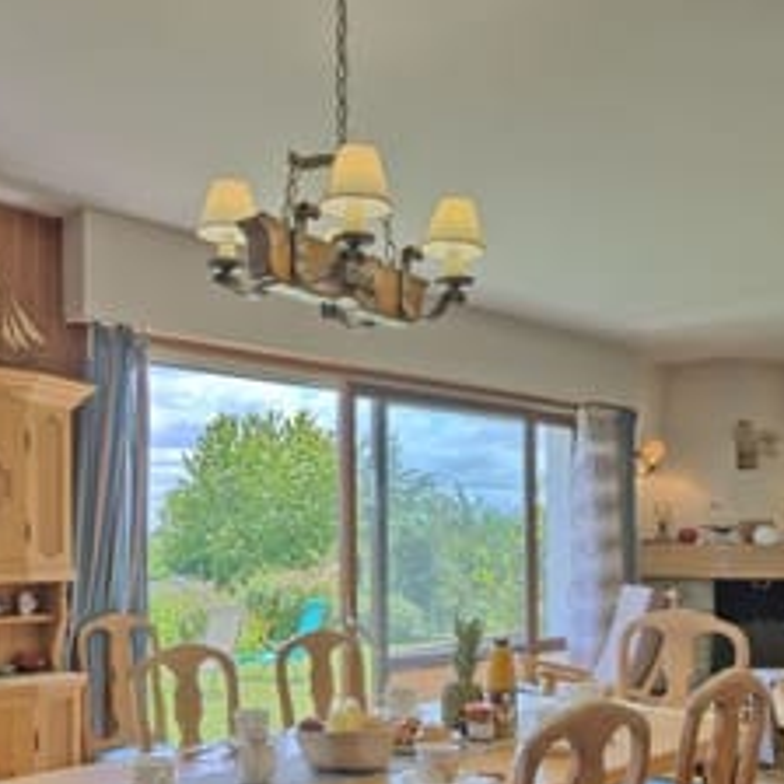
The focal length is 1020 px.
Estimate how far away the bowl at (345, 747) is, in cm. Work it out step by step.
Endpoints: (300, 748), (394, 745)
True size ≈ 23.2 cm
Apparent size = √((394 - 300)² + (748 - 745)²) = 94 px
Depth = focal length × true size / apparent size = 1020 × 23.2 / 94 = 251.7 cm
